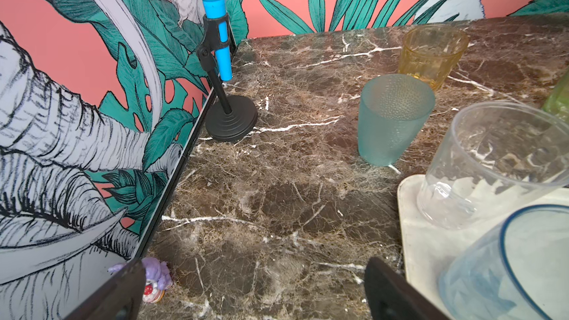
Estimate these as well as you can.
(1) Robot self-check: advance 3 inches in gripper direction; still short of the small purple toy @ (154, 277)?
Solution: yes
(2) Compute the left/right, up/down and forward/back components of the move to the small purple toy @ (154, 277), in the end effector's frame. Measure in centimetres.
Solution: 12.6 centimetres left; 19.2 centimetres down; 12.8 centimetres forward
